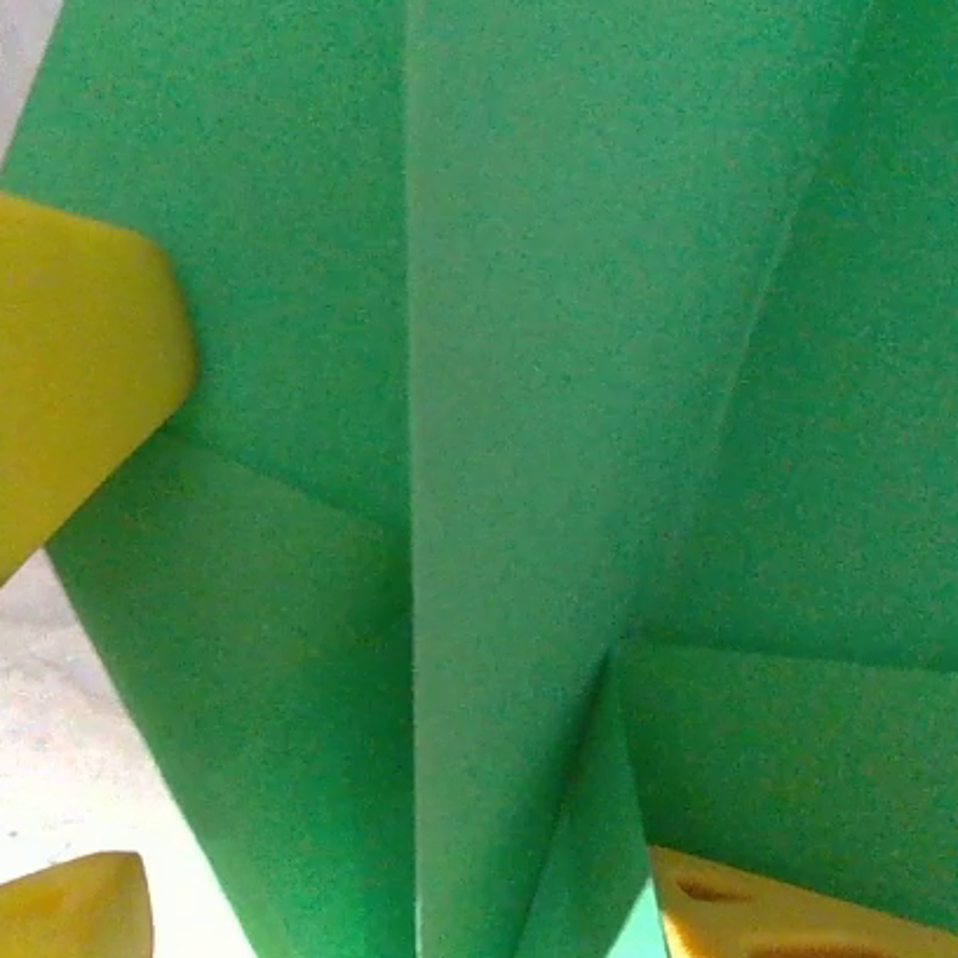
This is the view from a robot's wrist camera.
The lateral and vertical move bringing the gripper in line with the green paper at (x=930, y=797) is 0.051 meters to the right and 0.016 meters up.
